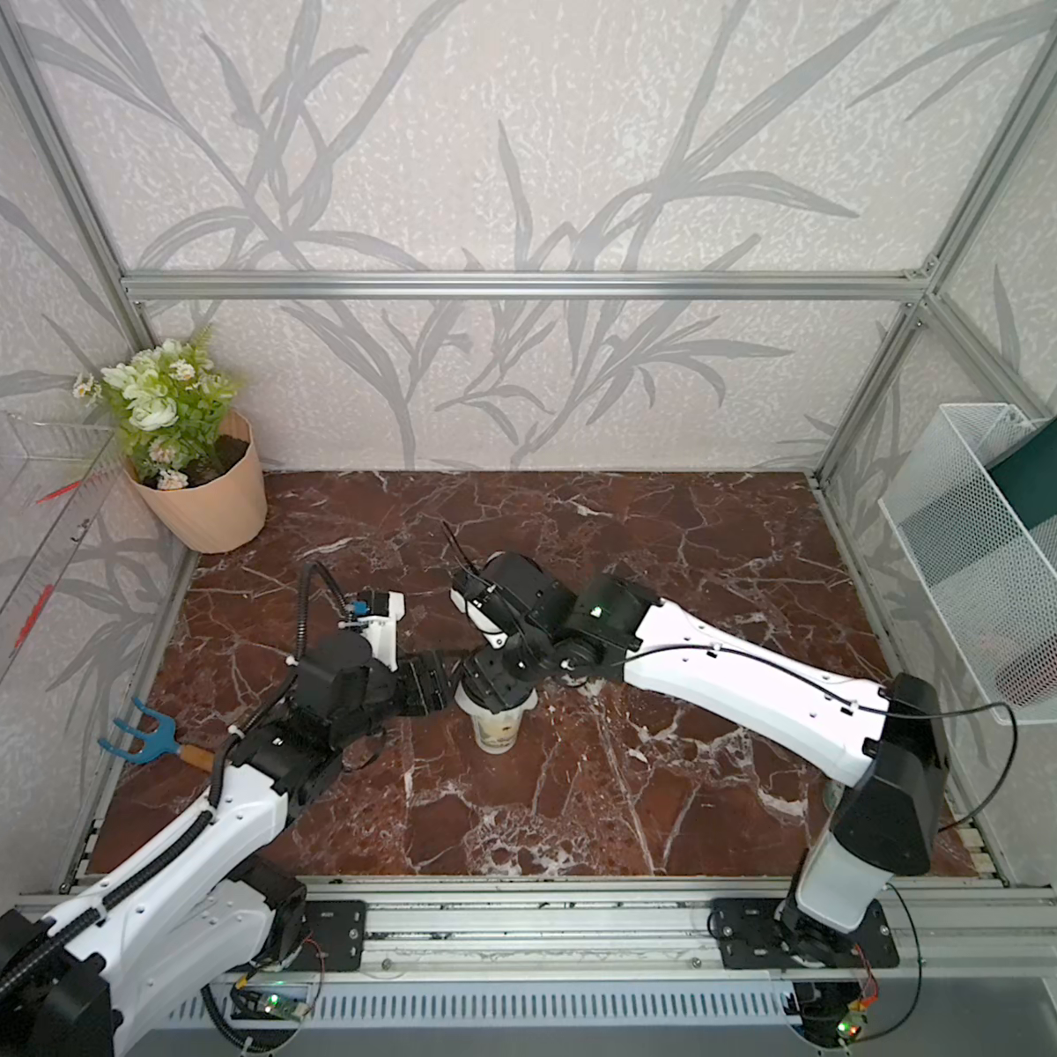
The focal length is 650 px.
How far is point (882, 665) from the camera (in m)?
0.980
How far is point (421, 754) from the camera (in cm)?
89.5
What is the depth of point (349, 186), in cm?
87.5
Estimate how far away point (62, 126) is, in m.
0.807
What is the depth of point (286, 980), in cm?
72.6
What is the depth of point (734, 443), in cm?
123.5
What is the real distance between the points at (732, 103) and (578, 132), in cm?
19.1
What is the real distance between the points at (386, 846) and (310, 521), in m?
0.571
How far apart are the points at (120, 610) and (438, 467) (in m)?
0.586
